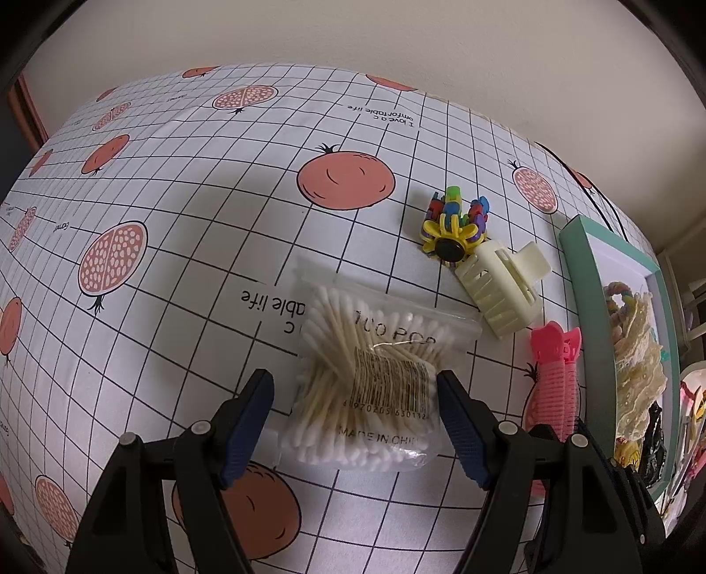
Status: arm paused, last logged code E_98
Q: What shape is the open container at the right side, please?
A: It is rectangular.
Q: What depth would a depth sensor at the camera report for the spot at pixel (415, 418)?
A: 9.9 cm.
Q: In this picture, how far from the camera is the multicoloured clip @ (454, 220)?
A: 12.7 cm.
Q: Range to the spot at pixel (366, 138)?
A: 19.4 cm.
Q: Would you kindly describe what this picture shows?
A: A gripper is positioned around a clear bag of cotton swabs on a fruit-patterned grid tablecloth, with colourful, cream and pink items and an open box nearby.
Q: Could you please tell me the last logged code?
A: E_98
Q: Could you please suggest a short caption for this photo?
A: Cotton swabs between gripper fingers
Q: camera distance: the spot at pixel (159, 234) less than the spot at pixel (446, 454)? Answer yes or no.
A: No.
